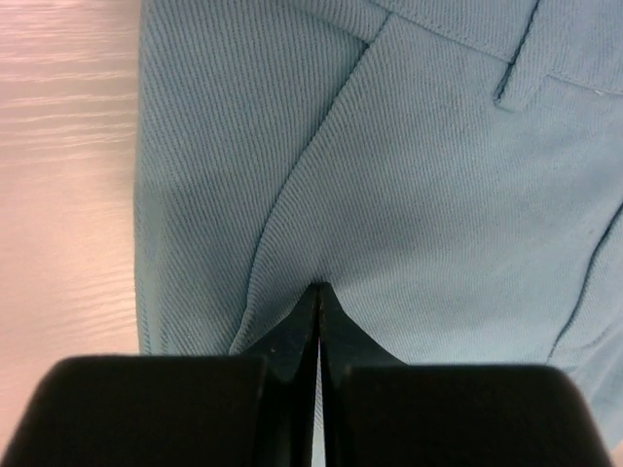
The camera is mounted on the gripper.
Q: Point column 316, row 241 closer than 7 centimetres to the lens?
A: no
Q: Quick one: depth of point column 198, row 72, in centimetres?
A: approx. 9.5 centimetres
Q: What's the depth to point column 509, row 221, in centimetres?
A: approx. 15.1 centimetres
